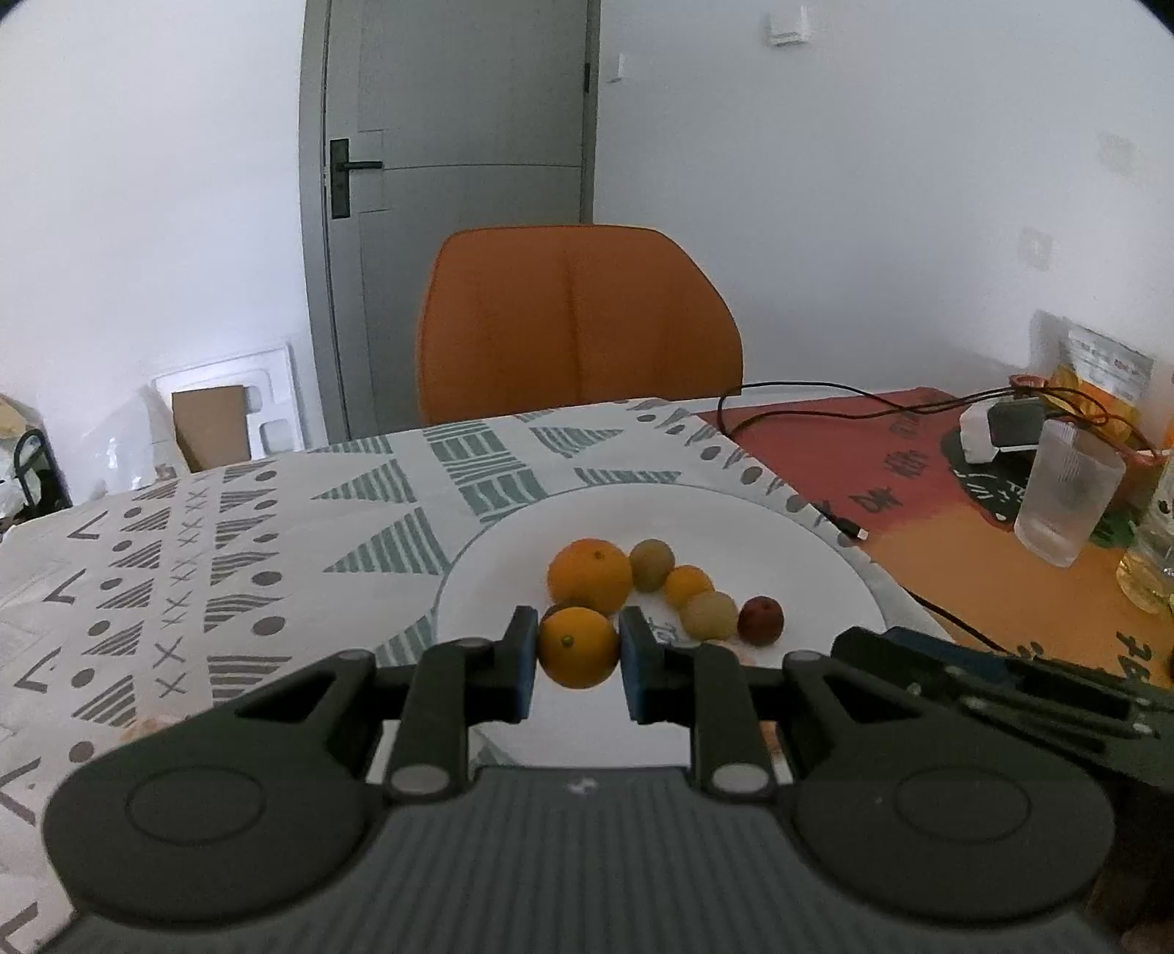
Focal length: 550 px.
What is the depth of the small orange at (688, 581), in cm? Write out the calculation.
Real size ≈ 2.4 cm
Opposite edges: (665, 597), (704, 572)
Size in pixels = √((704 − 665)² + (597 − 572)²) = 46 px
Depth = focal length × real size ÷ size in pixels = 550 × 2.4 ÷ 46 = 28.7 cm
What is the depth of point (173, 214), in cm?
106.8
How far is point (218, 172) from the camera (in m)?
1.077
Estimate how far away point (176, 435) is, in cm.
130.7
